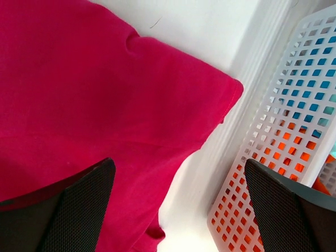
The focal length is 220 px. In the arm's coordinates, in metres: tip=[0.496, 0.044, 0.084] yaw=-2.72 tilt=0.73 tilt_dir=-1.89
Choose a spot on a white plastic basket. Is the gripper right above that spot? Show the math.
White plastic basket: at (301, 85)
Going straight down, the gripper lands at: (146, 137)
Error right in the image ~ 0.146 m
Error up in the image ~ 0.041 m
Image right, in the arm's axes = (cos(yaw), sin(yaw)) = (cos(-2.72), sin(-2.72)) = (-0.912, -0.409)
Image up, in the arm's axes = (-sin(yaw), cos(yaw)) = (0.409, -0.912)
Move = error right * image right + error up * image up = 0.146 * (-0.912, -0.409) + 0.041 * (0.409, -0.912) = (-0.116, -0.097) m
New position = tip + move = (0.496, 0.044) + (-0.116, -0.097) = (0.380, -0.053) m
Length of the move = sqrt((-0.116)**2 + (-0.097)**2) = 0.151 m
Lined up (within 0.02 m)? 0.151 >= 0.02, so no
